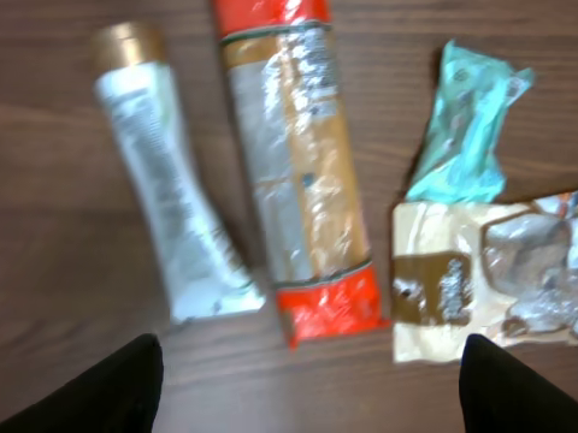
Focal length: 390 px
the surface at (x=63, y=67) camera distance: 28 centimeters.
the surface at (x=301, y=362) depth value: 35 centimeters.
measured distance the surface at (x=355, y=232) to the surface at (x=359, y=71): 13 centimeters.
